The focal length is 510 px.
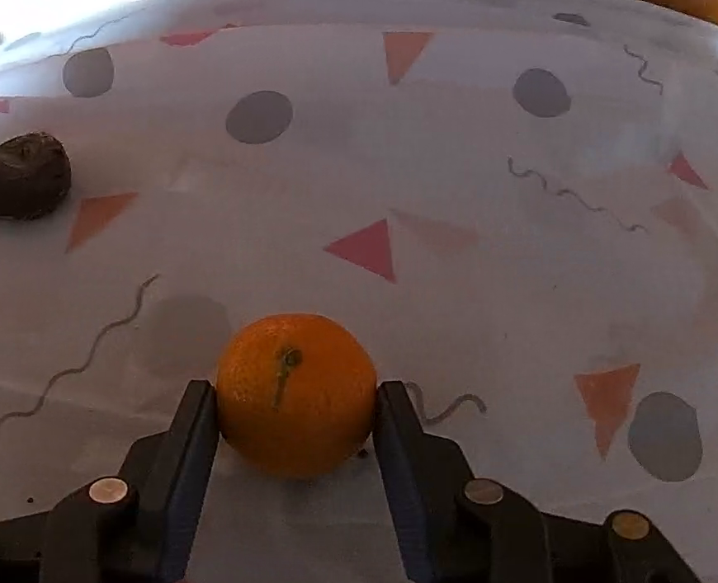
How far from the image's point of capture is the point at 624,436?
13.3 cm

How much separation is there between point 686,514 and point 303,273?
145 millimetres

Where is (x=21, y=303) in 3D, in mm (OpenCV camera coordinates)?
(-113, 6, 144)

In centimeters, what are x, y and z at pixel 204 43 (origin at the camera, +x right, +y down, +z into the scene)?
(-7.3, -12.1, 21.8)

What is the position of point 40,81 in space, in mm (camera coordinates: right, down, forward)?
(-170, -113, 217)

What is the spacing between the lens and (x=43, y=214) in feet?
0.559

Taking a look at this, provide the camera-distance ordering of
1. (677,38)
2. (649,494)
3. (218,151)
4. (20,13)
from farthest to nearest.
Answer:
(677,38)
(20,13)
(218,151)
(649,494)

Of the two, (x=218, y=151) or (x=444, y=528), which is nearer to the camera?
(x=444, y=528)

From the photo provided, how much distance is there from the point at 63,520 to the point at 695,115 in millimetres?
311

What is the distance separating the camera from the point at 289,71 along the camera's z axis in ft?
0.722

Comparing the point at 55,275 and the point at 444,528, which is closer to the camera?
the point at 444,528

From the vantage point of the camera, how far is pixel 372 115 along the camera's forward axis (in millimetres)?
215

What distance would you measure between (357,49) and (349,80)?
18 mm

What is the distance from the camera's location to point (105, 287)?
15.4cm

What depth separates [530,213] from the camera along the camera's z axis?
7.42 inches

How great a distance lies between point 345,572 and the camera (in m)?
0.108

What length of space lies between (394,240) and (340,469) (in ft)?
0.273

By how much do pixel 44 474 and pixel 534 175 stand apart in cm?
20.6

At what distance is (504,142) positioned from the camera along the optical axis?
0.693 feet

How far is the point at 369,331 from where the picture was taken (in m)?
0.152

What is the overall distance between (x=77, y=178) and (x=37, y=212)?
2.6cm

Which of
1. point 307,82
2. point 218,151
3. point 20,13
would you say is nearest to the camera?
point 218,151

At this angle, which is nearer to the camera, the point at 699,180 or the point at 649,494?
the point at 649,494
